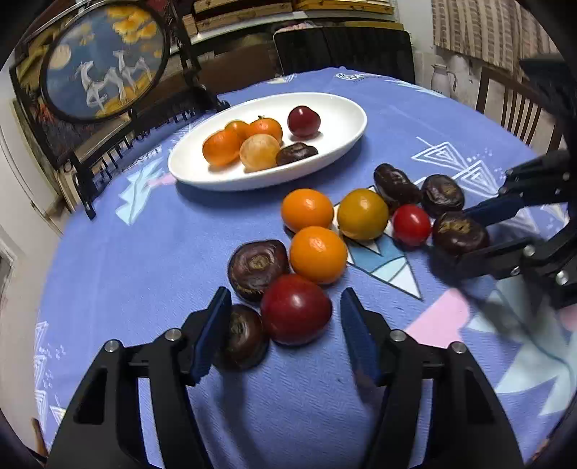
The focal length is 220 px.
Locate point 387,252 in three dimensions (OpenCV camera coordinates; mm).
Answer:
(73, 11, 146)

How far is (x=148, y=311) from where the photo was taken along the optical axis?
151mm

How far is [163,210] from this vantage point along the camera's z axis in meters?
0.235

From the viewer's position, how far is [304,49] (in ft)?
5.682

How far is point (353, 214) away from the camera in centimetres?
13.9

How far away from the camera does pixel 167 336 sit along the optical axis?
70mm

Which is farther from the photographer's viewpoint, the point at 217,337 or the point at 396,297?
the point at 396,297

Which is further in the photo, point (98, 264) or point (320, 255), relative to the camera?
point (98, 264)

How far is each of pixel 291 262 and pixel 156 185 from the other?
0.258m

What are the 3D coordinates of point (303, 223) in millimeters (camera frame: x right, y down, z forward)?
(12, -9, 150)

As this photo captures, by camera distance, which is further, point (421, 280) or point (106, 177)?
point (106, 177)

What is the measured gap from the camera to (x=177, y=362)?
0.203ft

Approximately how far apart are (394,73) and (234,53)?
102.5cm

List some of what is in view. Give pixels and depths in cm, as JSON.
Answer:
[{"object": "red plum", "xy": [295, 308], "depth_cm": 10.2}]

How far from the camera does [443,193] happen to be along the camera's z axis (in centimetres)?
14.4

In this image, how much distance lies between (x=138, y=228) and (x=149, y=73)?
0.370 m

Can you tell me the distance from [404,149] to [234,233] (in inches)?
8.38

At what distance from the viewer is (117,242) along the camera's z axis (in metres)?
0.222
